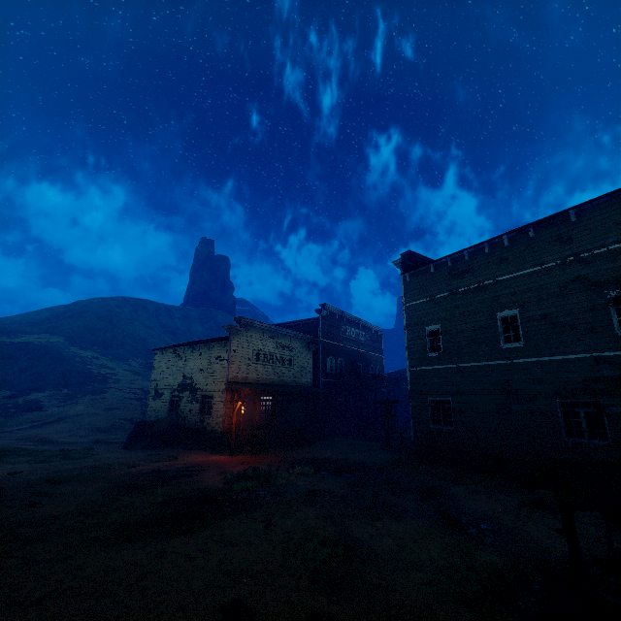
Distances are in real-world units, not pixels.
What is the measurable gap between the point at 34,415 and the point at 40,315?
3512cm

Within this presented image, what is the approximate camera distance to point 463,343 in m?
16.2

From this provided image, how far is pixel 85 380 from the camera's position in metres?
39.7

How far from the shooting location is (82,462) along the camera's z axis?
50.5 feet

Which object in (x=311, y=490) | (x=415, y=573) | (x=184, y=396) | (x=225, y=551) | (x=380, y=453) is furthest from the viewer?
(x=184, y=396)

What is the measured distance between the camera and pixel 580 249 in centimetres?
1273

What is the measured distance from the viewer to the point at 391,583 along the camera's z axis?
219 inches

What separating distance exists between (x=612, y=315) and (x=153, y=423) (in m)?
25.1

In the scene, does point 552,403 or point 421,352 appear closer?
point 552,403

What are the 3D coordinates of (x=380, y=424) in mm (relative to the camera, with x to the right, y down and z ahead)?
(7569, 12266, 33406)

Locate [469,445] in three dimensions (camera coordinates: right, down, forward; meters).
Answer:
(7.72, 6.59, 15.12)

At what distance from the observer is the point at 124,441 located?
20672 mm

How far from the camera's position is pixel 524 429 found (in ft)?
43.7

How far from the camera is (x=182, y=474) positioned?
43.5 feet

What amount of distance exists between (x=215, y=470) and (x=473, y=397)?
503 inches

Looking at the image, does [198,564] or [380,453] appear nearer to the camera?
[198,564]

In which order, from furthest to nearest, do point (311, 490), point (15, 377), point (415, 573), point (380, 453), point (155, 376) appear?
point (15, 377) → point (155, 376) → point (380, 453) → point (311, 490) → point (415, 573)

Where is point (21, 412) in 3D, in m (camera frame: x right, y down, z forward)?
(-29.47, 10.45, 31.70)

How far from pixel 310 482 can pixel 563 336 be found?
38.9ft

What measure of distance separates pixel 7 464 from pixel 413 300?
22762 millimetres

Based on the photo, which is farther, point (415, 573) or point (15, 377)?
point (15, 377)

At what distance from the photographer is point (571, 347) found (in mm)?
12469

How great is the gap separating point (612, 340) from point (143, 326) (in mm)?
71094
